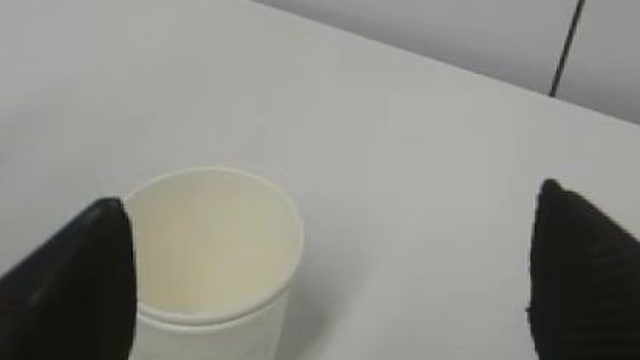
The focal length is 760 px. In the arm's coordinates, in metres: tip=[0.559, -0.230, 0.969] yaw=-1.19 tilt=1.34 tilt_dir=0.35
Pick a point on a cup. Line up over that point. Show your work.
Cup: at (214, 292)
Where the gripper would land: below the picture
Error right in the picture ≈ -0.022 m
Error up in the picture ≈ 0.120 m
Picture right, in the arm's axes = (cos(yaw), sin(yaw)) = (cos(-1.19), sin(-1.19)) = (0.372, -0.928)
Picture up, in the arm's axes = (-sin(yaw), cos(yaw)) = (0.928, 0.372)
Move = error right × picture right + error up × picture up = -0.022 × (0.372, -0.928) + 0.120 × (0.928, 0.372) = (0.103, 0.065) m
Goal = tip + move = (0.559, -0.230) + (0.103, 0.065) = (0.662, -0.165) m
Distance to move = √(0.103² + 0.065²) = 0.122 m
Lined up already (within 0.02 m)? 0.122 ≥ 0.02, so no
